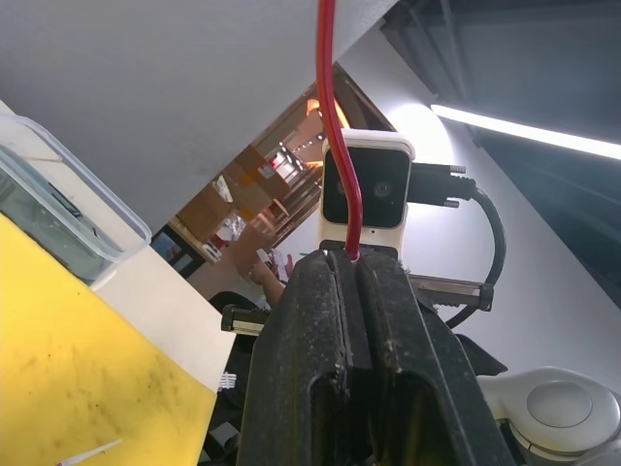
[request] Which has the larger depth value, the surface at (122, 253) or the surface at (562, 449)?
[reply] the surface at (122, 253)
[request] I'd like the distance from the camera to the surface at (205, 406).
[reply] 15.1 in
[request] How far from the surface at (205, 406) is the surface at (372, 218)?
[reply] 11.9 in
[request] Report the depth value at the surface at (372, 218).
[reply] 7.4 in
